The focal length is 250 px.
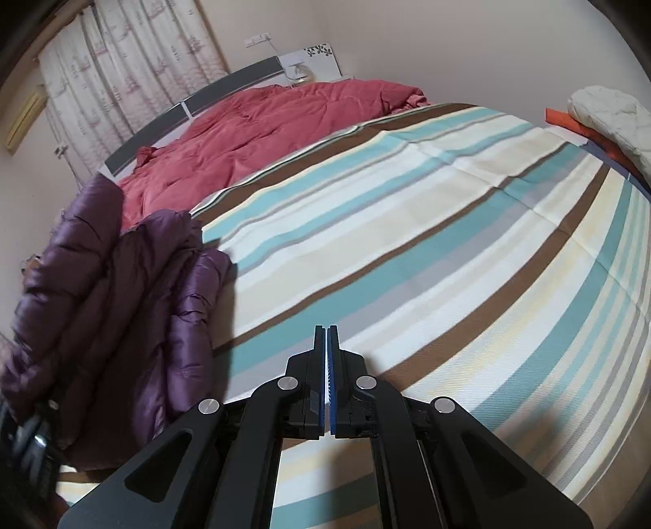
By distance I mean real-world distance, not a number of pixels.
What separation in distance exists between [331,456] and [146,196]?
2.897 feet

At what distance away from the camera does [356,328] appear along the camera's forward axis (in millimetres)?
149

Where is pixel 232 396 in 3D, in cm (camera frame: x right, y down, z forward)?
(-6.0, 8.0, 14.1)

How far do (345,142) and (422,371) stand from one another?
1.190ft

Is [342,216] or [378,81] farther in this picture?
[378,81]

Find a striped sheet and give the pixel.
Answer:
[407,252]

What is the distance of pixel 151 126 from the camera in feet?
5.219

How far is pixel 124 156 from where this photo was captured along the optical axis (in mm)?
1601

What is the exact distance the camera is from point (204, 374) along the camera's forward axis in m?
0.141

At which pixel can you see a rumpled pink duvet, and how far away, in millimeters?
(261, 126), 722 millimeters

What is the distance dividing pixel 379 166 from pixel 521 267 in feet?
0.672

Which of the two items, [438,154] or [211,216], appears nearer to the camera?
[438,154]

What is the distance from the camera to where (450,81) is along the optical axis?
1006 millimetres

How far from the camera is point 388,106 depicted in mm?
573

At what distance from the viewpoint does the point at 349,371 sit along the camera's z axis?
90 mm

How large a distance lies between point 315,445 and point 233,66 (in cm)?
267.9

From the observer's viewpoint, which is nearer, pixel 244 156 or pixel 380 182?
pixel 380 182

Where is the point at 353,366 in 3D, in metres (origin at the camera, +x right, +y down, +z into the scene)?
(0.011, 0.036, 0.093)

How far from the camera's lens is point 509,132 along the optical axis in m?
0.262
